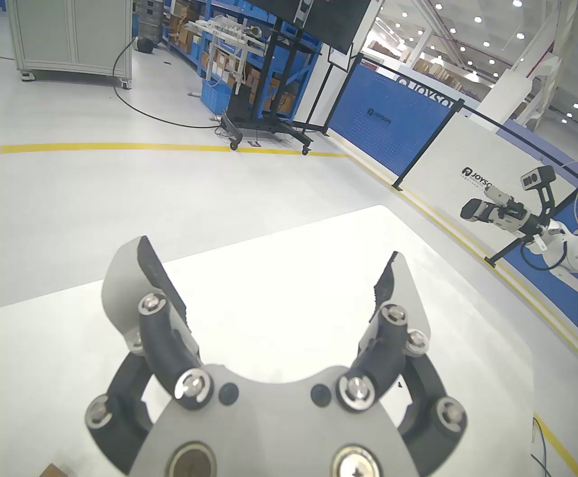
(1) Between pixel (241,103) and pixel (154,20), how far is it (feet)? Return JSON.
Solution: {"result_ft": 12.3}
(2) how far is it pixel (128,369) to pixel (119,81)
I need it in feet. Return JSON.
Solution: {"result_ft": 10.9}
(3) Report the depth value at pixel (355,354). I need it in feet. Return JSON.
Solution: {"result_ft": 1.0}
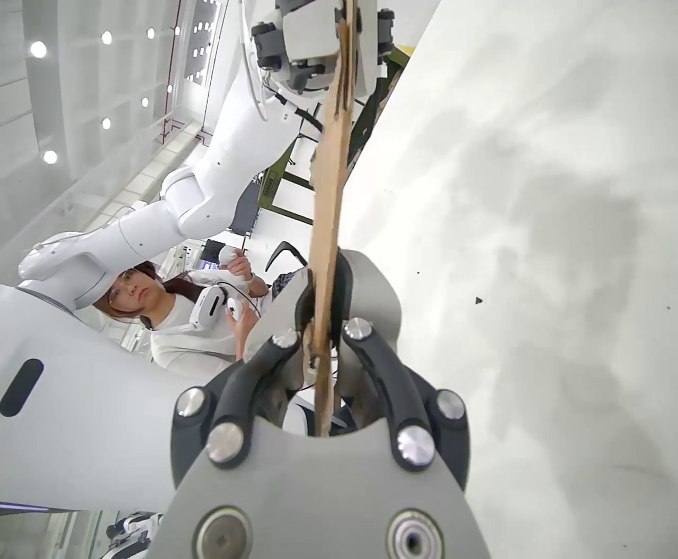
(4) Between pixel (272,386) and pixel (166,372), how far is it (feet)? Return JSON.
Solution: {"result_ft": 1.5}
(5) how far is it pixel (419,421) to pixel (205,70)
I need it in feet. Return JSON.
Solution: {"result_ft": 22.1}
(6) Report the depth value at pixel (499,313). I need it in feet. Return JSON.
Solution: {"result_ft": 0.8}
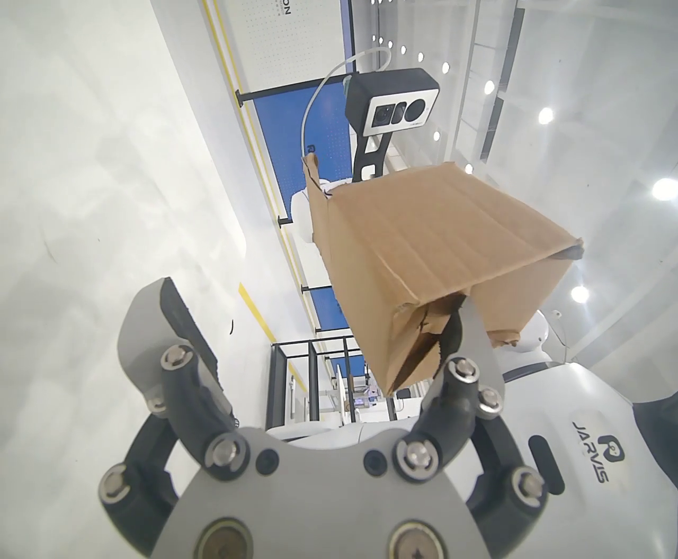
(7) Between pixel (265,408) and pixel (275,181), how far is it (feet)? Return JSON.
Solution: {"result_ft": 8.2}
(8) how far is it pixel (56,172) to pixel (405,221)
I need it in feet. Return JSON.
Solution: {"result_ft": 0.8}
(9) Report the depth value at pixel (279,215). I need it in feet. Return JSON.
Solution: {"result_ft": 11.5}
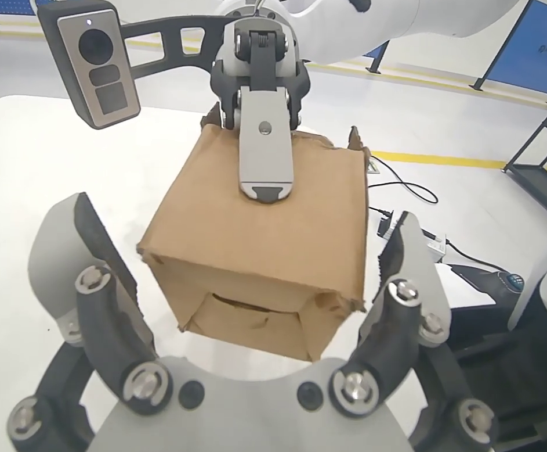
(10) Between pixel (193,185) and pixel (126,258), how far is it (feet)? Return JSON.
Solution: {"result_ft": 0.7}
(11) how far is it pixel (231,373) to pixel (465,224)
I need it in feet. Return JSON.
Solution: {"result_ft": 5.3}
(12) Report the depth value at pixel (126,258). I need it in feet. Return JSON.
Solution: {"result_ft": 0.9}
